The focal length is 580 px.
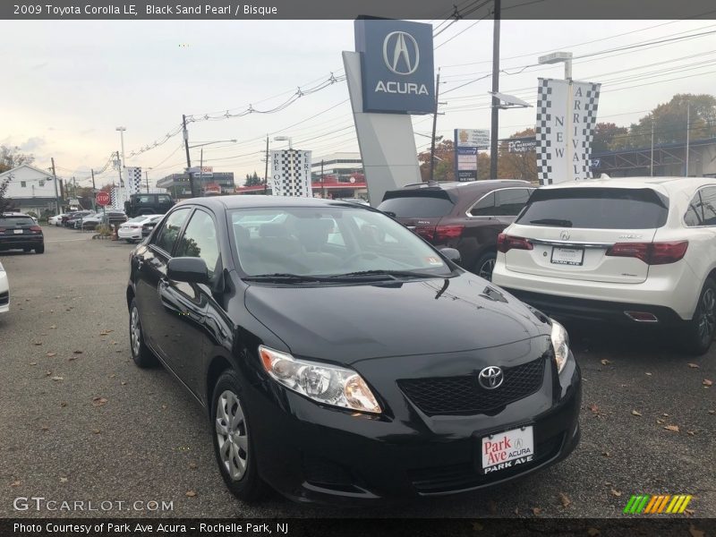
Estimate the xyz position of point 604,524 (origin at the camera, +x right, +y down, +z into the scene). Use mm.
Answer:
(1164, 1207, 2754)

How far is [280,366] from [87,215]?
59.3m

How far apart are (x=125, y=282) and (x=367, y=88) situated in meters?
8.20

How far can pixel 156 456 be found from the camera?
3514mm

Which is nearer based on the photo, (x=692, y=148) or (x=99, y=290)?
(x=99, y=290)

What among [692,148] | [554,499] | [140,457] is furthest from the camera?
[692,148]

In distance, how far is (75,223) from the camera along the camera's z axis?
5466 cm

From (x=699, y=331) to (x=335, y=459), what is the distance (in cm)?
419

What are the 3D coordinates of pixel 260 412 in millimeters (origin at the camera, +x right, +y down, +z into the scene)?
(-441, 653, 2650)

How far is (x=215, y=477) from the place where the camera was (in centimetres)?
323

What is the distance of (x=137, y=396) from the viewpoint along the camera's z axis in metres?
4.59

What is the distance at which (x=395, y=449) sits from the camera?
2.41m

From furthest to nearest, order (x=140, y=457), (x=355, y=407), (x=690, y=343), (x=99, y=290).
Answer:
(x=99, y=290) → (x=690, y=343) → (x=140, y=457) → (x=355, y=407)

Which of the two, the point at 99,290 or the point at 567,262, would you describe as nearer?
the point at 567,262

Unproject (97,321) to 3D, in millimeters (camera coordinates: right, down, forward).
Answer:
(-3418, 698, 7641)

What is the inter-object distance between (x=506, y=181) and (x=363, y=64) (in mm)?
8633

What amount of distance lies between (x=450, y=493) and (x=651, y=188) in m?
3.97

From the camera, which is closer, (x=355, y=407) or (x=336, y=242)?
(x=355, y=407)

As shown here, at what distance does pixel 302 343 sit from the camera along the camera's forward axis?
8.73 feet

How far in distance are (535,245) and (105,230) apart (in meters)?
34.5

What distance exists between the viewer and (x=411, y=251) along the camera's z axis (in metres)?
4.13

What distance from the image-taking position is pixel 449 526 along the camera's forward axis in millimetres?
2732

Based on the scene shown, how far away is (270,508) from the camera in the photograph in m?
2.87
